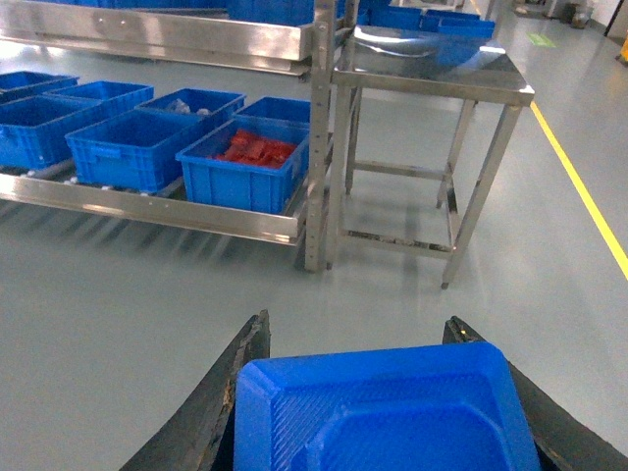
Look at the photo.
Please tell me the depth of point (x=500, y=72) as seen from the camera. Tell me briefly. Point (x=500, y=72) appears at a camera distance of 1.18 m.
Distance of point (x=500, y=72) relative to the bottom shelf at (x=147, y=201)? Answer in a sentence. As the crow flies, the bottom shelf at (x=147, y=201) to point (x=500, y=72) is 1.18 m.
From where this photo was taken, how far away is the bottom shelf at (x=147, y=201)? Answer in a sentence. Relative to the camera, the bottom shelf at (x=147, y=201) sits at a depth of 1.31 m.
Of point (x=153, y=110) and point (x=260, y=451), which one is farther from the camera? Answer in a sentence. As for point (x=260, y=451) and point (x=153, y=110), the farther away is point (x=153, y=110).
Please tell me the depth of point (x=33, y=187) as seen from the camera. Tell me briefly. The picture puts point (x=33, y=187) at a depth of 1.35 m.
Of the two, point (x=462, y=375) and point (x=65, y=127), which is closest to the camera? Answer in a sentence. In the depth comparison of point (x=462, y=375) and point (x=65, y=127), the closer one is point (x=462, y=375).
How much distance separates the camera from point (x=219, y=405)? Tell me briefly. Point (x=219, y=405) sits 0.07 m from the camera.
